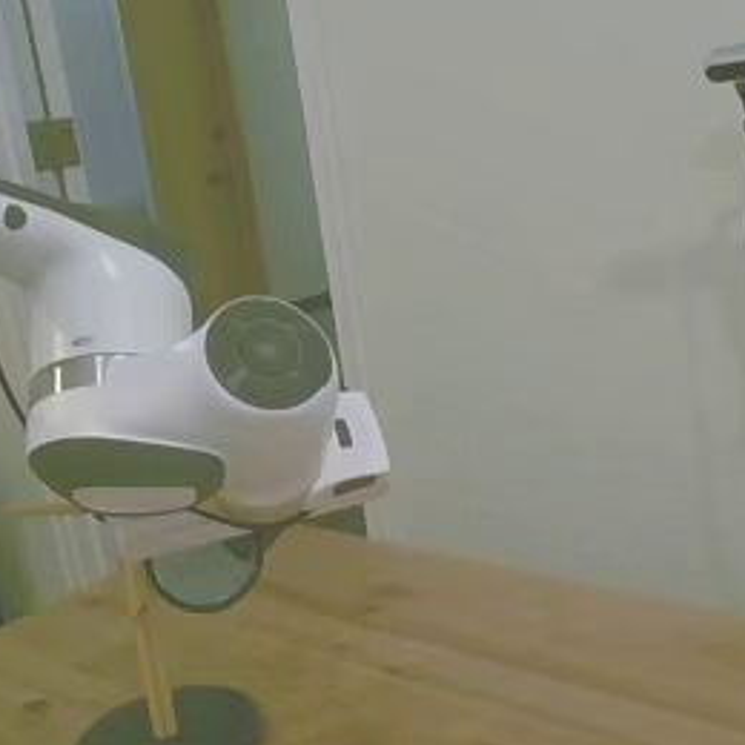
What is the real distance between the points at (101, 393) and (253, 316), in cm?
9.3
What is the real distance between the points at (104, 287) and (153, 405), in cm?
8.5
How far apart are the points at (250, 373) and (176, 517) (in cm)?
18.8
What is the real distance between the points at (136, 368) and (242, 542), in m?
0.275
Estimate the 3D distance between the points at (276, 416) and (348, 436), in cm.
15.0
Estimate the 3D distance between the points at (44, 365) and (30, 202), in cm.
9.1
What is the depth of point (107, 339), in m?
0.634
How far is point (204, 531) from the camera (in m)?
0.790
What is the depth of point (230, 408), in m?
0.602
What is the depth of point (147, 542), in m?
0.773
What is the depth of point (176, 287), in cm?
67.7
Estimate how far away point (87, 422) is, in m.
0.612
